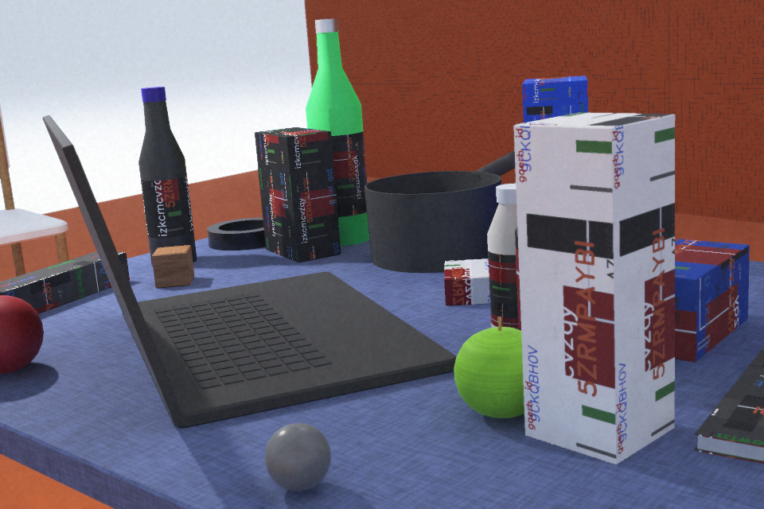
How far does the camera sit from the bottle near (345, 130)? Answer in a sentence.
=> I'd estimate 126.8 cm.
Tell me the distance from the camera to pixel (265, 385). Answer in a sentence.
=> The depth is 76.8 cm.
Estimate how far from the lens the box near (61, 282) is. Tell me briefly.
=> Estimated at 109.5 cm.
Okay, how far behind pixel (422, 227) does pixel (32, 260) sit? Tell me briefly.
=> Approximately 319.8 cm.
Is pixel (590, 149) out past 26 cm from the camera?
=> yes
